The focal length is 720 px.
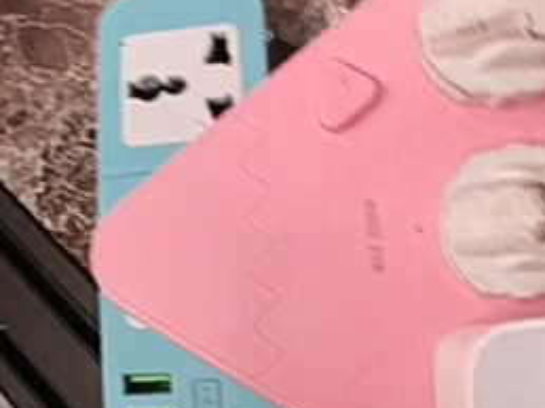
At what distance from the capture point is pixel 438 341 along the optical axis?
0.15 metres

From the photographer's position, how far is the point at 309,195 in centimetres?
15.5

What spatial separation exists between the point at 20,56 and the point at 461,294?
20.3 centimetres

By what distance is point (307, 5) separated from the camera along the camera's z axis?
0.745ft

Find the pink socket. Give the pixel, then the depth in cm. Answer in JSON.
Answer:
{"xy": [320, 288], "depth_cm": 15.1}

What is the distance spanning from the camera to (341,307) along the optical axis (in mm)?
150

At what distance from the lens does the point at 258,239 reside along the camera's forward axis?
155 mm

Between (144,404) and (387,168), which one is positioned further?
(144,404)

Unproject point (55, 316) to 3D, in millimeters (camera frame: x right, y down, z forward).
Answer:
(-76, 39, 245)

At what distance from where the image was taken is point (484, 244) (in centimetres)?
13.5

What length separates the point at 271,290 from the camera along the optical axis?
0.501ft

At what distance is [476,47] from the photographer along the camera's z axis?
0.14 meters

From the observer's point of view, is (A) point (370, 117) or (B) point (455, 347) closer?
(B) point (455, 347)

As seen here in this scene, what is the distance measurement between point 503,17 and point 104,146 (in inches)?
4.40

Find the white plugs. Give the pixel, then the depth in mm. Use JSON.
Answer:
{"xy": [533, 208], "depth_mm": 126}

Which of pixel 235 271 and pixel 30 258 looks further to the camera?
pixel 30 258

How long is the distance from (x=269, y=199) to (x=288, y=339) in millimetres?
30

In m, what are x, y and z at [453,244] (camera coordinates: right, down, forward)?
(0.036, 0.008, 0.141)

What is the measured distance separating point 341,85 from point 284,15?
8.1 centimetres
